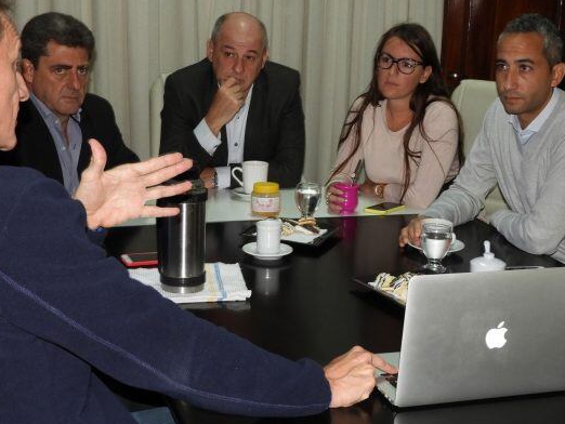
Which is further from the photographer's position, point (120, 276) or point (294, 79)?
point (294, 79)

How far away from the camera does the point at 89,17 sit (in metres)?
3.91

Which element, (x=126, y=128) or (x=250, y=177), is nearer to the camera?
(x=250, y=177)

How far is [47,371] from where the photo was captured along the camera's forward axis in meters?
1.07

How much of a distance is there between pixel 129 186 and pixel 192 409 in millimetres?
535

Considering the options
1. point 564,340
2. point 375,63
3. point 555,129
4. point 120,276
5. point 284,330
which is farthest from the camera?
point 375,63

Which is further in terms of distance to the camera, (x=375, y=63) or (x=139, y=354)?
(x=375, y=63)

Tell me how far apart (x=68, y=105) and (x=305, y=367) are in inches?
73.4

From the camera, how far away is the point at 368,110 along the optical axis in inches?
126

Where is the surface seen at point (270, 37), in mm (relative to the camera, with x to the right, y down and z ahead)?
(-62, -881, 4234)

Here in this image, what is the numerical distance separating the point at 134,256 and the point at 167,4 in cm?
242

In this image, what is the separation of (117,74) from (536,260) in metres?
2.58

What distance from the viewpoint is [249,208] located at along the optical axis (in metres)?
2.48

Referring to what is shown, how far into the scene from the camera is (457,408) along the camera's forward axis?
1.23 m

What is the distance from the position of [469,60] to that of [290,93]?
1.55 m

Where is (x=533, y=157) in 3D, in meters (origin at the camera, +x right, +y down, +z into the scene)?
(0.77, -0.17, 2.56)

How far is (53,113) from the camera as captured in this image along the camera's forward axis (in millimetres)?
2864

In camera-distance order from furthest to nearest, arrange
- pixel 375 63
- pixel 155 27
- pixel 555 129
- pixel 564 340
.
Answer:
pixel 155 27 → pixel 375 63 → pixel 555 129 → pixel 564 340

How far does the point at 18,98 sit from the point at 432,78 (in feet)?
6.70

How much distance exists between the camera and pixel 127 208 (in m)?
1.62

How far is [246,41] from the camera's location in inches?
125

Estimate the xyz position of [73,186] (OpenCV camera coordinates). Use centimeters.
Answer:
(-71, -9, 291)

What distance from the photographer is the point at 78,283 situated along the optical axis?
990mm
